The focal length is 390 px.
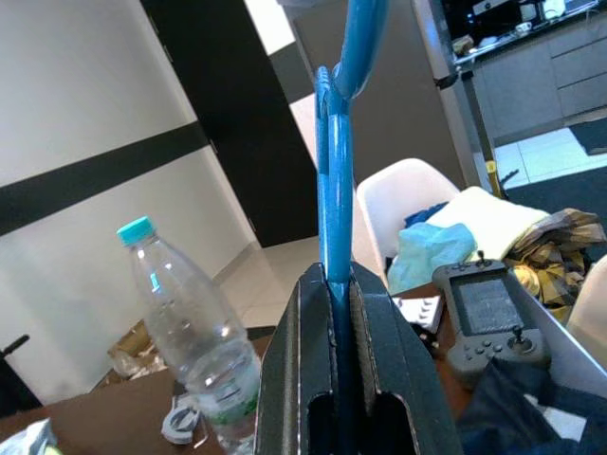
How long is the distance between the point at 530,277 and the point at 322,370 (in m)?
0.952

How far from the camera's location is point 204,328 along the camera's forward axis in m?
0.361

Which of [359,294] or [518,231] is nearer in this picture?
[359,294]

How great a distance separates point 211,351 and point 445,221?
2.632 feet

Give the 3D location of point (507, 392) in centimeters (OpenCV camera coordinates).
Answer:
(17.2, 14.7, 33.1)

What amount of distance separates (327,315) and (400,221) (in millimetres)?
1029

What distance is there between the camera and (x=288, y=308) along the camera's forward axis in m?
0.085

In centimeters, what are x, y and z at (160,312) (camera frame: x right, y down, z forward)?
(-13.5, 8.4, 35.4)

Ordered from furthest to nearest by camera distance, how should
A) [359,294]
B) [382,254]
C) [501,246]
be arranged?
[382,254]
[501,246]
[359,294]

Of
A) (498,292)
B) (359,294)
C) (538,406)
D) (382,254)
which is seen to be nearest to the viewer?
(359,294)

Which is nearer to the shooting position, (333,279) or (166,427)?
(333,279)

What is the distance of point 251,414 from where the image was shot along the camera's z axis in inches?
15.11

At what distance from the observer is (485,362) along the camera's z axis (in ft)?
1.188

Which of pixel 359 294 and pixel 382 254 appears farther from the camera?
pixel 382 254

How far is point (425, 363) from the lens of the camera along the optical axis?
7.1cm

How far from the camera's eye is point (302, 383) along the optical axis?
2.55 inches

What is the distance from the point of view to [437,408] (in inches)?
2.48

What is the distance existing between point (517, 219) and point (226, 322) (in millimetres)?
824

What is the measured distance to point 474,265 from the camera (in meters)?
0.512

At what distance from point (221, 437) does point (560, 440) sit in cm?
30.1

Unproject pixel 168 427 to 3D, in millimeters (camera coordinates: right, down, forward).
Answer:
(-186, 275, 510)

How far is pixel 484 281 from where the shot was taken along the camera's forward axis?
484 mm

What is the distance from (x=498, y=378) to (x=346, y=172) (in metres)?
0.330
